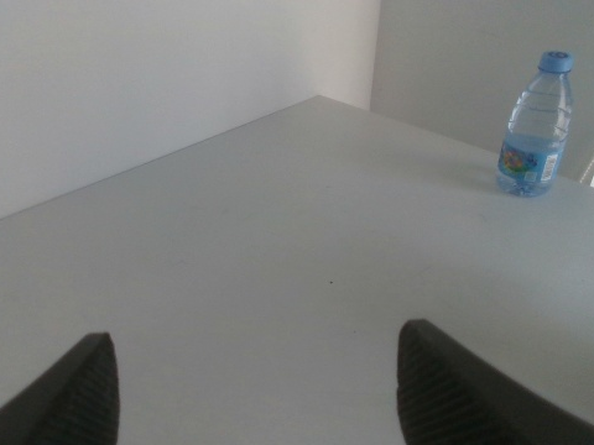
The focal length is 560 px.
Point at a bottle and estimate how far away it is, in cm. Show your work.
Pixel: (537, 127)
Opposite edges: (521, 196), (557, 51)
Span in pixels = √((557 - 521)² + (196 - 51)²) = 149 px
True span ≈ 16.7 cm
Distance from the camera = focal length · true span / span in pixels = 560 · 16.7 / 149 = 62.8 cm
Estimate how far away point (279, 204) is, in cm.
68.1
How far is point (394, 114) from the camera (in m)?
1.078
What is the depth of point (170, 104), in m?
0.763
